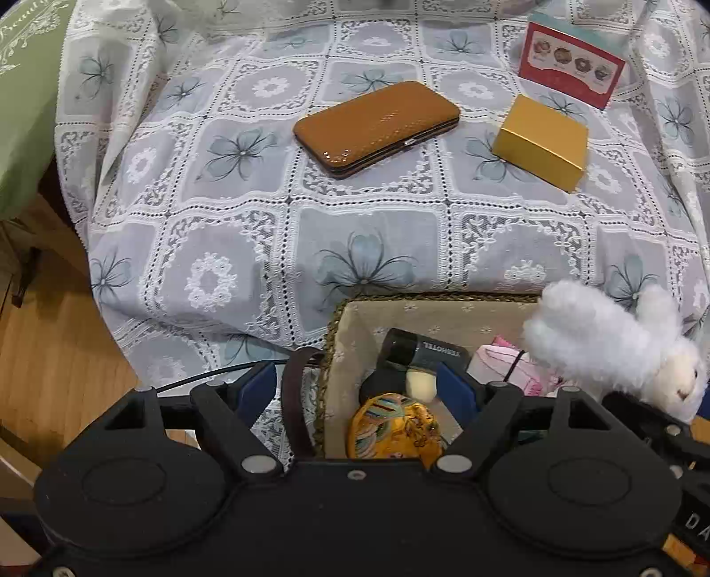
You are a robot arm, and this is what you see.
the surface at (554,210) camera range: 23.2 cm.
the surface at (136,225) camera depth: 25.4 cm.
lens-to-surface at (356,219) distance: 23.8 cm.
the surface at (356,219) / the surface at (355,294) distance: 5.5 cm.
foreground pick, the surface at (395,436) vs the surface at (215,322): The surface at (395,436).
